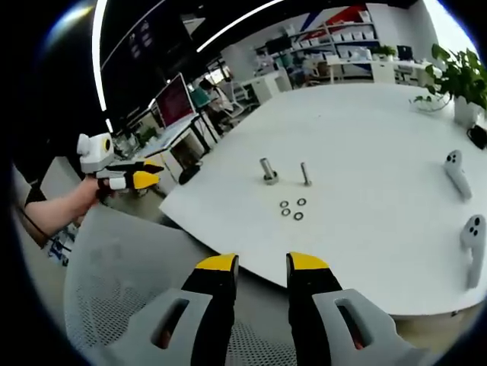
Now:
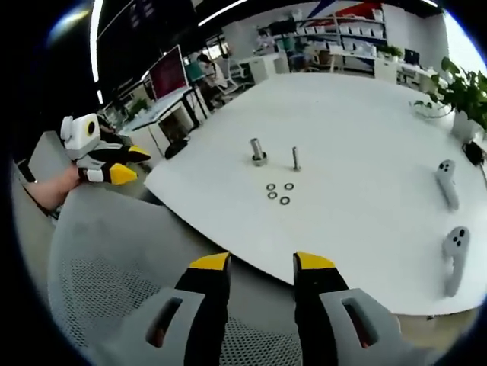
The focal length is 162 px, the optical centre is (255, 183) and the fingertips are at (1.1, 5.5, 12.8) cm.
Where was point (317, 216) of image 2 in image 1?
[331, 227]
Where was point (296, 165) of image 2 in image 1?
[306, 179]
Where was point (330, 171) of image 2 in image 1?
[340, 181]
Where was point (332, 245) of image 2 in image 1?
[347, 254]
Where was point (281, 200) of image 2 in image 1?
[294, 215]
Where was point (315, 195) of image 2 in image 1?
[327, 207]
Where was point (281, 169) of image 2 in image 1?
[292, 186]
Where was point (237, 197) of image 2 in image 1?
[251, 216]
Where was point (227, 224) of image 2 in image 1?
[243, 243]
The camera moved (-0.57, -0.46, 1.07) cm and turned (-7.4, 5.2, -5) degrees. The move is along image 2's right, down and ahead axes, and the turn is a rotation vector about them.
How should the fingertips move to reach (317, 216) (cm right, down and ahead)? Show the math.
Match in image 1: (331, 227)
Lens distortion: too large to triangulate
Depth ≈ 26.2 cm
Right of the camera ≈ 10.8 cm
Down from the camera ≈ 5.7 cm
Offset = (right, down, depth) − fingertips = (10.8, 5.7, 26.2) − (1.1, 5.5, 12.8) = (9.7, 0.2, 13.4) cm
Is that point where the fingertips would close? no
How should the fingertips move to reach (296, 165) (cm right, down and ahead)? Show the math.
Match in image 1: (306, 179)
Lens distortion: small
With the camera's turn undone = (306, 179) rotated by (7.4, -5.2, 5) degrees = (292, 162)
Parallax in x = 292 − 296 = -4 px, too small to triangulate
Depth ≈ 33.4 cm
Right of the camera ≈ 8.7 cm
Down from the camera ≈ -3.8 cm
Offset = (right, down, depth) − fingertips = (8.7, -3.8, 33.4) − (1.1, 5.5, 12.8) = (7.6, -9.3, 20.6) cm
Is that point where the fingertips would close? no
